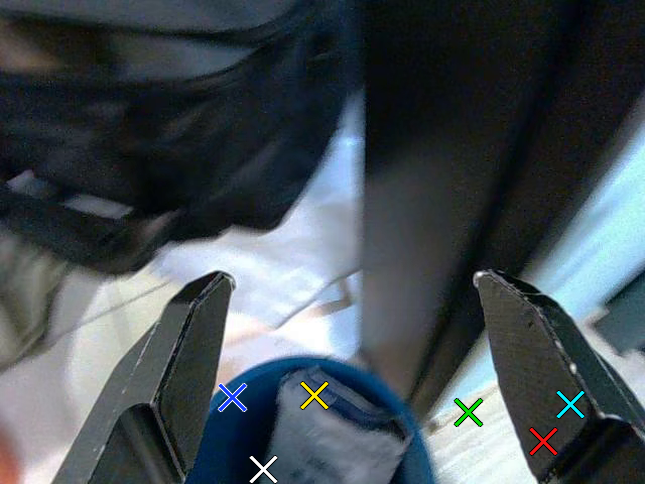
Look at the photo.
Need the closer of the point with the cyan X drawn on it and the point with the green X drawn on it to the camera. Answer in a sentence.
The point with the cyan X drawn on it is the nearer one.
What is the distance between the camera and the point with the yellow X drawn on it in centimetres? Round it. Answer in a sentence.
That's 58 cm.
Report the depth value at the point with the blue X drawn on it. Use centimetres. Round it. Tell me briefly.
51 cm, roughly.
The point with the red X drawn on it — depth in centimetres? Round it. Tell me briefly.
Somewhere near 8 cm.
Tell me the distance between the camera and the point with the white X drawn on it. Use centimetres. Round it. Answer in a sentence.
I'd say 67 cm.
